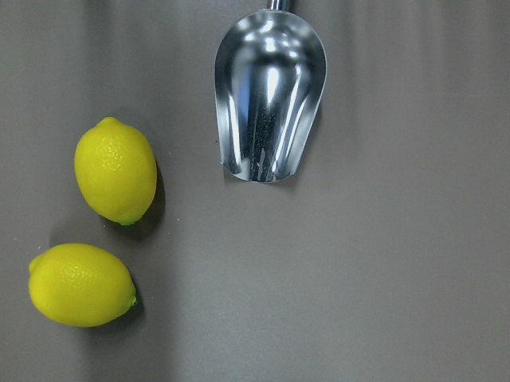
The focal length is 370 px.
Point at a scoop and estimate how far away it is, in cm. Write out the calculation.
Pixel: (271, 95)
Edge pixels: (214, 91), (323, 91)
Apparent size = 323 - 214 = 109 px
Physical size: about 9.6 cm
Depth = focal length * physical size / apparent size = 370 * 9.6 / 109 = 32.6 cm
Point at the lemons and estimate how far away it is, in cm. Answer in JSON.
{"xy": [115, 169], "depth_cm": 29.5}
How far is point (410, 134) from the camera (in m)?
0.364
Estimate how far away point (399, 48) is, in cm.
36.1
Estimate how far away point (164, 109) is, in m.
0.357
